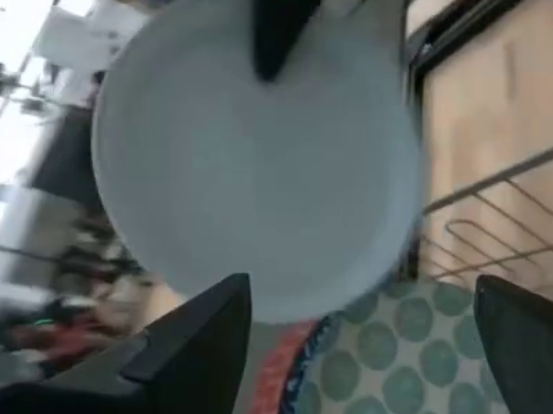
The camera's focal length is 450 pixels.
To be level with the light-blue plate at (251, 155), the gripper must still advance 175 mm.
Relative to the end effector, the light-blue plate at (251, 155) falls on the left.
